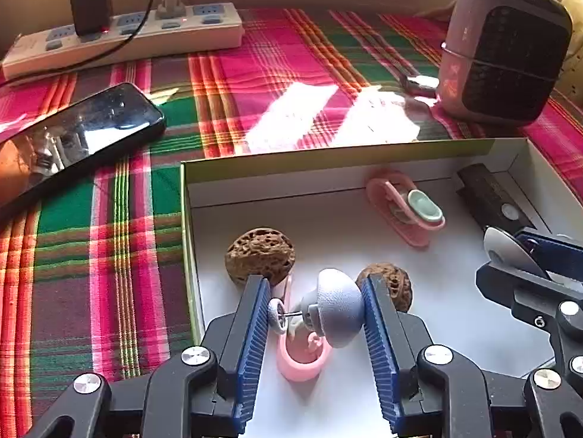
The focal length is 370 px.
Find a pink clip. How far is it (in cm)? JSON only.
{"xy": [391, 191], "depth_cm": 19.9}
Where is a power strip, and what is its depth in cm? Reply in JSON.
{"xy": [206, 27], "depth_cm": 31.4}
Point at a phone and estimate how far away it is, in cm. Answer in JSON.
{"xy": [94, 132], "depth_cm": 21.4}
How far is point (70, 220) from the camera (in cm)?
17.8
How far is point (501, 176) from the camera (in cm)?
25.6
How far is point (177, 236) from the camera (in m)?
0.184
